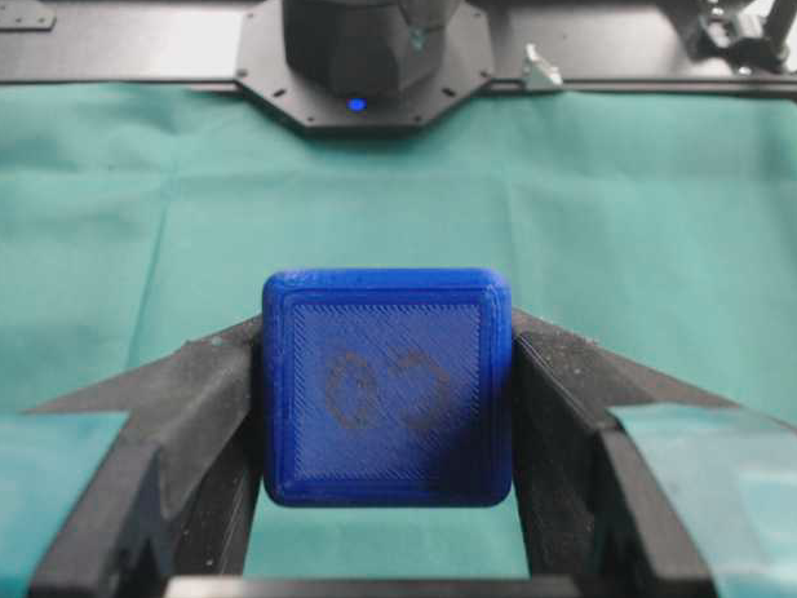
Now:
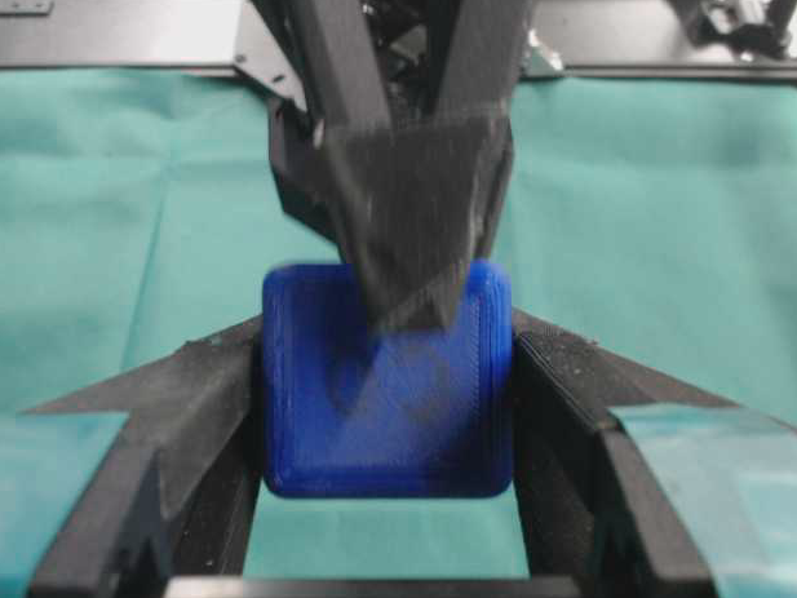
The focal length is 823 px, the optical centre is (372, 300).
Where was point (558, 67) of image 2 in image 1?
[558, 81]
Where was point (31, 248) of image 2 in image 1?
[33, 260]
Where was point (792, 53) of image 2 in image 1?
[790, 67]
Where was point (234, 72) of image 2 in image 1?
[235, 87]
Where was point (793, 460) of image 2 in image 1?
on the gripper
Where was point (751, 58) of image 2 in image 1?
[749, 72]
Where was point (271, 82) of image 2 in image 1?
[272, 96]
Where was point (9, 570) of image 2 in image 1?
on the gripper
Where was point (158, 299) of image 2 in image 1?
[159, 310]
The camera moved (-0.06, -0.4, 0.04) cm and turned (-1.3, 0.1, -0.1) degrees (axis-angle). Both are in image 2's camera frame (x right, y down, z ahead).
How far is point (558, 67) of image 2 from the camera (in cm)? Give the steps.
Match in image 1: (558, 81)
Lens distortion: small
Without the rotation = (558, 81) rotated by (1.3, -0.1, 0.1) degrees = (558, 61)
Disparity in y = 61 − 67 = -6 px, too small to triangulate
Estimated depth ≈ 61.1 cm
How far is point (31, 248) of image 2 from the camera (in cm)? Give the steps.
Match in image 1: (33, 260)
Lens distortion: small
Without the rotation = (33, 260) rotated by (1.3, -0.1, 0.1) degrees = (31, 241)
Disparity in y = 241 − 248 = -7 px, too small to triangulate
Estimated depth ≈ 51.8 cm
